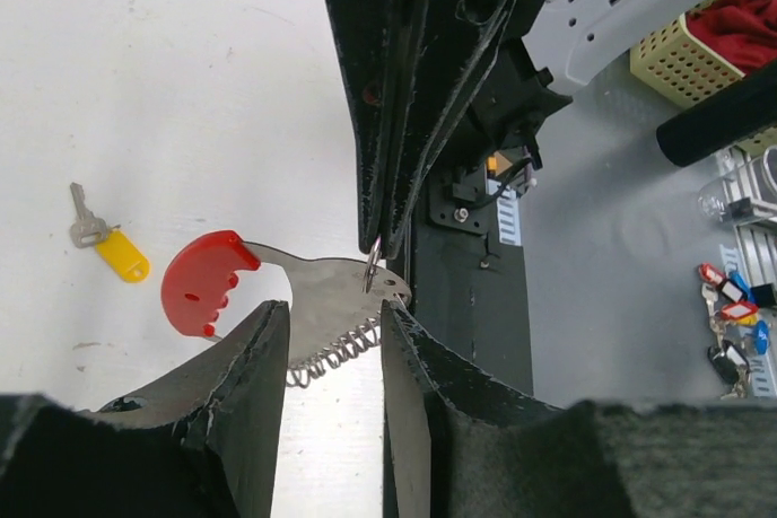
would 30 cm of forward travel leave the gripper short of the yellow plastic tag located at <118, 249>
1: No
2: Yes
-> 1
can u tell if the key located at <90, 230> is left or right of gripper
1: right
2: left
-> 2
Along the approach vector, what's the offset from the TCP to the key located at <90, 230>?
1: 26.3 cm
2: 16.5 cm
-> 2
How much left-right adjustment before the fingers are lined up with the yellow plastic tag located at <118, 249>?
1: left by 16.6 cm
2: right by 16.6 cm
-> 1
